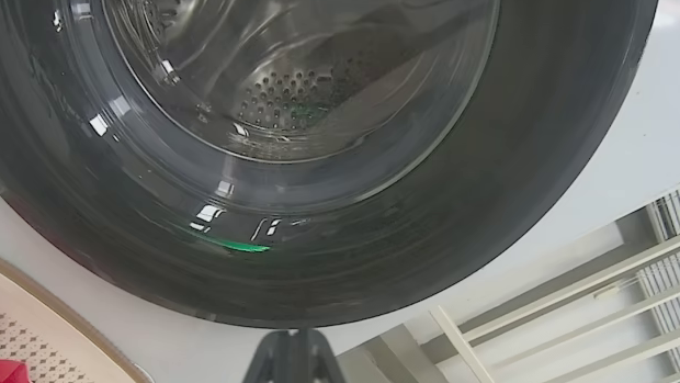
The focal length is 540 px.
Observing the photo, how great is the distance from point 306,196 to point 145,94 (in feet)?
0.525

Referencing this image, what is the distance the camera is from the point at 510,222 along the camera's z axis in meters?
0.427

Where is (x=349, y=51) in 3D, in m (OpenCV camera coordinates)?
(0.006, -0.109, 0.440)

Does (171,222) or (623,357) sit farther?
(623,357)

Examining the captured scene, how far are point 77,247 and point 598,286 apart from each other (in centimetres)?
164.8

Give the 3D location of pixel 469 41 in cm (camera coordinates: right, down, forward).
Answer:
(9.1, -10.5, 40.5)

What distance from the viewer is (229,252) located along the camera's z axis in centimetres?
45.1

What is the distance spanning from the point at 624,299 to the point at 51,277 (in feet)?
5.593

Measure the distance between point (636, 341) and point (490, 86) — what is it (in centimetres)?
167.2

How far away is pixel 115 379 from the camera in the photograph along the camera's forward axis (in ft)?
1.698

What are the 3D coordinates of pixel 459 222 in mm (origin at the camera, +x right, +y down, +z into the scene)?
(93, 25, 435)

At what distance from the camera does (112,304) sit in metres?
0.501

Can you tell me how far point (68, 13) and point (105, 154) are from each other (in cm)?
10.6

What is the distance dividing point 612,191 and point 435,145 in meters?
0.170

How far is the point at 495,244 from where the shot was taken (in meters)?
0.435

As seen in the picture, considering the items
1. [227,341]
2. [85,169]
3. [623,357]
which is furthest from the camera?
[623,357]

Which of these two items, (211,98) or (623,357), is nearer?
(211,98)

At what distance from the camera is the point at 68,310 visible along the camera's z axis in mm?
494

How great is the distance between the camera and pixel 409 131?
440 mm

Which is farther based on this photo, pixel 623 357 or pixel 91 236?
pixel 623 357

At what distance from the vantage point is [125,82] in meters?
0.437

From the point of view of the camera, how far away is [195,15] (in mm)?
435

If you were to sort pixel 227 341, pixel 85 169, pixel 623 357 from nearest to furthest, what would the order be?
pixel 85 169, pixel 227 341, pixel 623 357
